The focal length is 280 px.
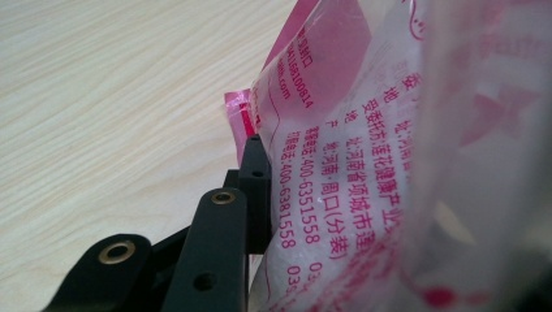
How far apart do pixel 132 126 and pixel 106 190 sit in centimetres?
4.4

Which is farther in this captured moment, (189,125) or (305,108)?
(189,125)

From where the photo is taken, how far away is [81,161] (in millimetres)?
167

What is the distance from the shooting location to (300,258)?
68mm

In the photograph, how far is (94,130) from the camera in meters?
0.179

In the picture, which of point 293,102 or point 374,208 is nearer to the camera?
point 374,208

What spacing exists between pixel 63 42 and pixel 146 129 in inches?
5.55

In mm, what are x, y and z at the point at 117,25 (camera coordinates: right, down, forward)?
(-136, -113, 243)

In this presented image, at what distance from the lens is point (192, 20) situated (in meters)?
0.237

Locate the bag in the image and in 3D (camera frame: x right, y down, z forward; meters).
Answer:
(339, 169), at (0.018, 0.004, 0.078)

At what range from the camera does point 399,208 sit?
6.9 centimetres

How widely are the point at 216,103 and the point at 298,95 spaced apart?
0.095 metres

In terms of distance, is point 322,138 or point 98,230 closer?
point 322,138

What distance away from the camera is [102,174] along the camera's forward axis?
160 millimetres

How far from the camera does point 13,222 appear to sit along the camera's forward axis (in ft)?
0.489

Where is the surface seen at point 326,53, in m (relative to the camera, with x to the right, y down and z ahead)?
(0.018, -0.035, 0.096)

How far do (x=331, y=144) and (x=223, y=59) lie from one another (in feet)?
0.489

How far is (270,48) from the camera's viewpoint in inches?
8.12
